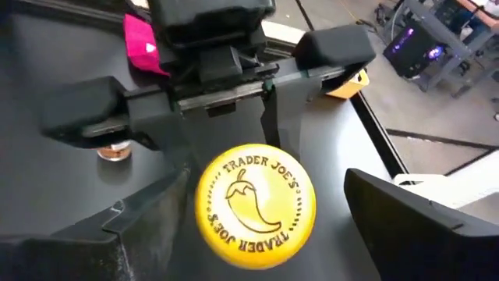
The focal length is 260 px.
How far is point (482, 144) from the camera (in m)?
2.626
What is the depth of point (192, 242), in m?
0.300
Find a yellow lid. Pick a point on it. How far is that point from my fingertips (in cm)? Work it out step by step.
Where the fingertips would meet: at (272, 182), depth: about 10.9 cm
Yellow lid: at (255, 195), depth: about 8.9 cm
Forward = object depth - fingertip depth = 8.9 - 10.9 = -2.0 cm
Right of the fingertips: about -0.8 cm
Down from the fingertips: about 0.1 cm
Straight-line distance = sqrt(forward^2 + right^2 + down^2) = sqrt((-2.0)^2 + (-0.8)^2 + 0.1^2) = 2.2 cm
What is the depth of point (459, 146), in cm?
243.8
